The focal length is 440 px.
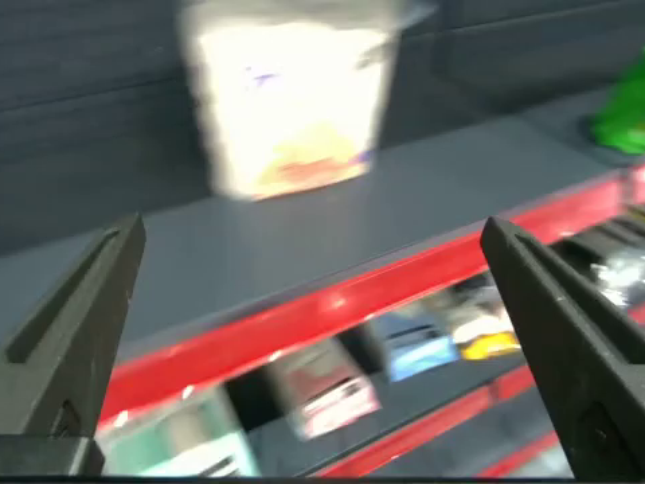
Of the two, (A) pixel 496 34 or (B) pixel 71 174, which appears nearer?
(B) pixel 71 174

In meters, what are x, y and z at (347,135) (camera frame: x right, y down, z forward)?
(0.021, -0.095, 0.396)

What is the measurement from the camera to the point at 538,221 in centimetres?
42.0

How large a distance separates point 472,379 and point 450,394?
0.155 ft

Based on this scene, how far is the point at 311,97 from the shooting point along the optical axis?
356 millimetres

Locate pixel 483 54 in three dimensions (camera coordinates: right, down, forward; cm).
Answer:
(23.6, -27.8, 68.1)

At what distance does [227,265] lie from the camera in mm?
351

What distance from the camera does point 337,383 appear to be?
0.668 meters

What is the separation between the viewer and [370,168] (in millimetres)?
449

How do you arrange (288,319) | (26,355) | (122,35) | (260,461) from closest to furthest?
(26,355), (288,319), (122,35), (260,461)

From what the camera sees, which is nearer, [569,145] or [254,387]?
[569,145]

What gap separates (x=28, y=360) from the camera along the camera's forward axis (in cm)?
7.6

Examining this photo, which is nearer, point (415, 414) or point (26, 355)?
point (26, 355)

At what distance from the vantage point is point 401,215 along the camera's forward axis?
0.393 meters

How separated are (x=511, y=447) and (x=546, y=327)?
1.089 m

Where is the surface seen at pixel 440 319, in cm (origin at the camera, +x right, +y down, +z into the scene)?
(19.6, 13.0, 76.5)

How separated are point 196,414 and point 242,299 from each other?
0.349 meters

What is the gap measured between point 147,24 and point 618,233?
936 mm

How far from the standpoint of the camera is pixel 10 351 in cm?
7.7

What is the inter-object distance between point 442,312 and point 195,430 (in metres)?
0.447

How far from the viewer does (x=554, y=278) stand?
11.0cm

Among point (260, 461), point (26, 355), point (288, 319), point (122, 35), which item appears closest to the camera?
point (26, 355)
